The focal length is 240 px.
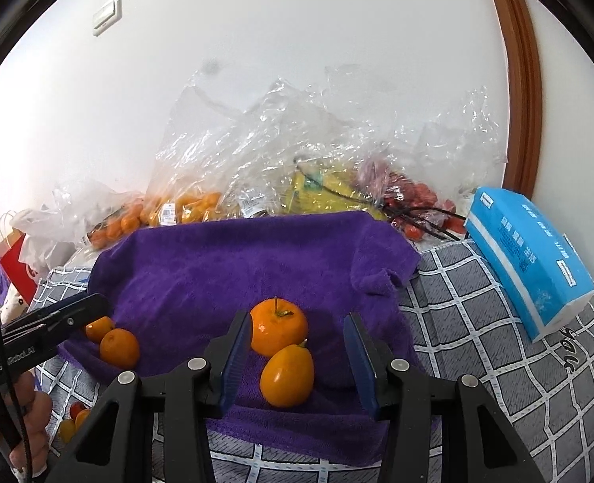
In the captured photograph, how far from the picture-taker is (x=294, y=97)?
0.333 meters

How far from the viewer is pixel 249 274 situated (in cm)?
24.5

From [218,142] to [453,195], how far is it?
354 mm

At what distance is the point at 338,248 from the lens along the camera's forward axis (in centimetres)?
24.6

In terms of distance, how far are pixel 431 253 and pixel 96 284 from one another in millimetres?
389

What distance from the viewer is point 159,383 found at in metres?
0.063

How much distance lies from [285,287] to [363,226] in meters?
0.096

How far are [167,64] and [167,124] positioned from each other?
0.139 m

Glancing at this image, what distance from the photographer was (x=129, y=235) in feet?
0.986

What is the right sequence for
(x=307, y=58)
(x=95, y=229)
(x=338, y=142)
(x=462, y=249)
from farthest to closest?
(x=95, y=229), (x=307, y=58), (x=338, y=142), (x=462, y=249)

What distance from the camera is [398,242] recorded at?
0.699 feet

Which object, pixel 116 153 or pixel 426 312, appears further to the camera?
pixel 116 153

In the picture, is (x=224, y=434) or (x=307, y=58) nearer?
(x=224, y=434)

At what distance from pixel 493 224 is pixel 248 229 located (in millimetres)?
262

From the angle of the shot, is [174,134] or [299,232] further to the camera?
[174,134]

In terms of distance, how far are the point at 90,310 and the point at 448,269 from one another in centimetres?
31.2

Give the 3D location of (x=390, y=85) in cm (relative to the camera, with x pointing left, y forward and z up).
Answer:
(-14.9, 31.3, 25.3)

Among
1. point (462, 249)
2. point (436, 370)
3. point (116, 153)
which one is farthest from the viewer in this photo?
point (116, 153)

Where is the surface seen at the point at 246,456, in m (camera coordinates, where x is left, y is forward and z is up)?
(0.032, 0.106, -0.134)

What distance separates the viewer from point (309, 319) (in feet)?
0.623

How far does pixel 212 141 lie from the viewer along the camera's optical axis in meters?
0.343

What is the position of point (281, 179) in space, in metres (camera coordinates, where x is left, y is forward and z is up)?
(0.020, 0.315, 0.082)

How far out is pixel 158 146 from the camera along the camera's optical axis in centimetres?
39.3
